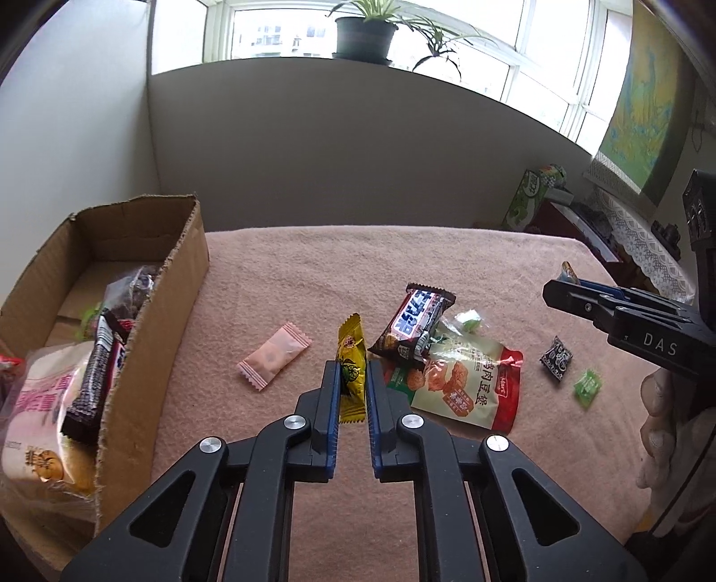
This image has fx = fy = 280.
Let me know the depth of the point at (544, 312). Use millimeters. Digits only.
236

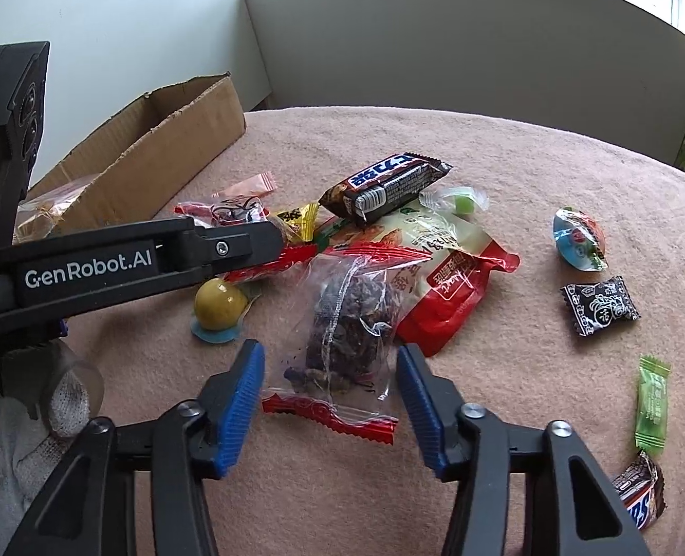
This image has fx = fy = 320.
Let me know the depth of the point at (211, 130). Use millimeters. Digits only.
235

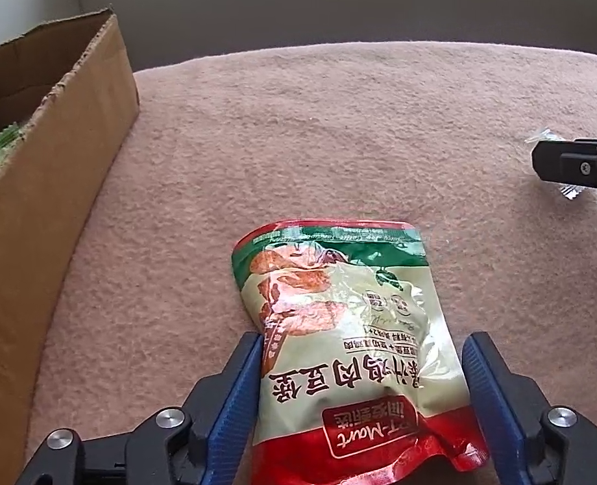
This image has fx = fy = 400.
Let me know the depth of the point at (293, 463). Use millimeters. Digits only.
89

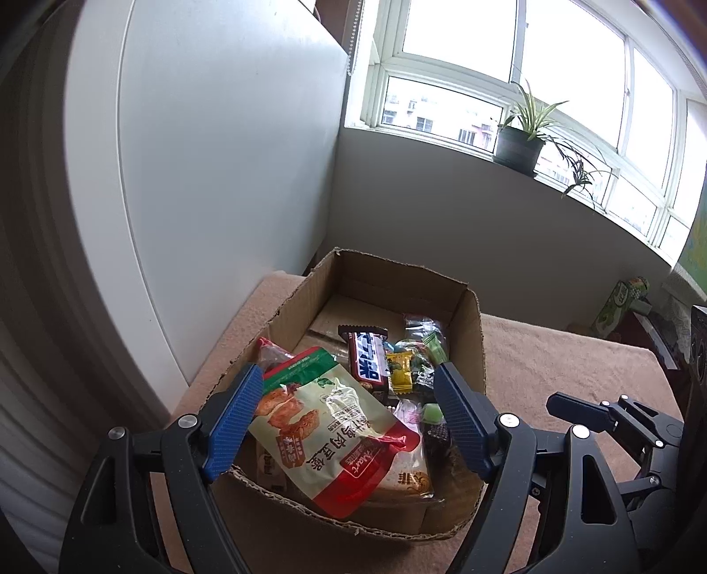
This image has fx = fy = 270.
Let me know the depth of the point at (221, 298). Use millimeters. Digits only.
261

